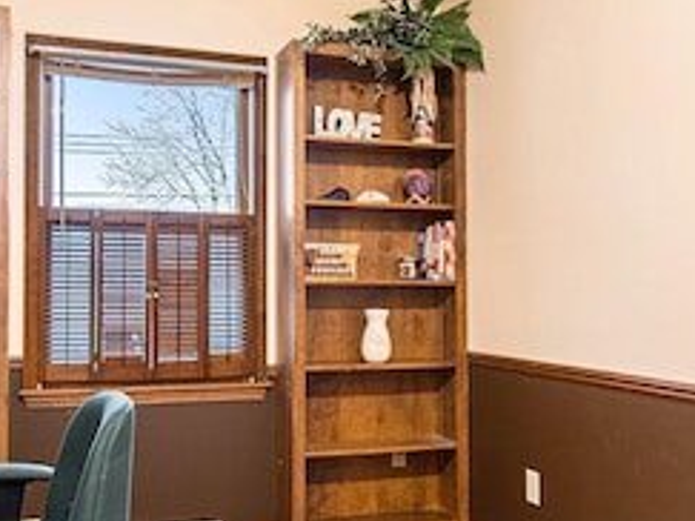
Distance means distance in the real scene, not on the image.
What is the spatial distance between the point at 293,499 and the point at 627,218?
179 centimetres

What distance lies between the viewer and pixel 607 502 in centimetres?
281

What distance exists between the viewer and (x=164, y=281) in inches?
136

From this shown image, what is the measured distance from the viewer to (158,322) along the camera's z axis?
11.3 feet

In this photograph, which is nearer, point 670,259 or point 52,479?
point 52,479

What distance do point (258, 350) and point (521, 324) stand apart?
46.5 inches

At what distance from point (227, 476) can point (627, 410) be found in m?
1.75

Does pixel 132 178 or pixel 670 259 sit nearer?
pixel 670 259

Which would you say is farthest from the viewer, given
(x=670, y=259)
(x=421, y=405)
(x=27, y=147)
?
(x=421, y=405)

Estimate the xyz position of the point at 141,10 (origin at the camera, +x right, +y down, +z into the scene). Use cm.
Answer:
(-94, -113, 347)

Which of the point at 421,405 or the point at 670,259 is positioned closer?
the point at 670,259

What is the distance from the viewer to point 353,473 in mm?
3730

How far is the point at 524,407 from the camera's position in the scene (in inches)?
129

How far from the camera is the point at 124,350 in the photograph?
340 centimetres

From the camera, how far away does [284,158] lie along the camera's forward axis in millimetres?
3523

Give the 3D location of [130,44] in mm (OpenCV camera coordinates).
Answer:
(-968, -958, 3406)

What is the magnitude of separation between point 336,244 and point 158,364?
983 mm

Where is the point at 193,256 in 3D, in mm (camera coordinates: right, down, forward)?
(-705, -23, 3516)

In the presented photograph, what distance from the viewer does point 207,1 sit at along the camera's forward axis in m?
3.59

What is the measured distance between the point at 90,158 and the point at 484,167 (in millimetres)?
1763

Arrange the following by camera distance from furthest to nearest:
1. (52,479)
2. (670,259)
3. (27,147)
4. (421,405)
1. (421,405)
2. (27,147)
3. (670,259)
4. (52,479)

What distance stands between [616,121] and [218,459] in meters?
2.17

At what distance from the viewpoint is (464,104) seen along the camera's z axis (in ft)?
12.3
